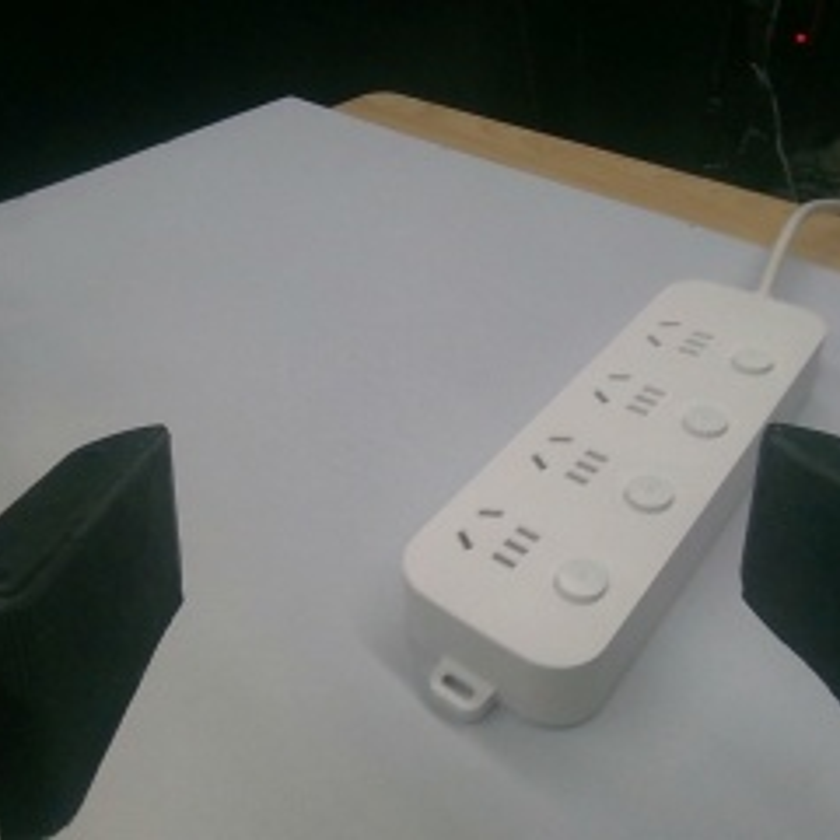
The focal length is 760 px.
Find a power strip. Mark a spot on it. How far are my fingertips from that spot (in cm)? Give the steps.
Where the fingertips would meet: pixel (440, 478), depth ≈ 11.2 cm
Power strip: pixel (621, 477), depth ≈ 24.1 cm
Forward = object depth - fingertip depth = 24.1 - 11.2 = 12.9 cm
Right of the fingertips ≈ 6.8 cm
Down from the fingertips ≈ 0.9 cm
Distance = sqrt(forward^2 + right^2 + down^2) = sqrt(12.9^2 + 6.8^2 + 0.9^2) = 14.6 cm
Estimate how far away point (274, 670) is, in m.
0.237
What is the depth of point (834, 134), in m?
1.486
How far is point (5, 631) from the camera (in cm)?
6.0
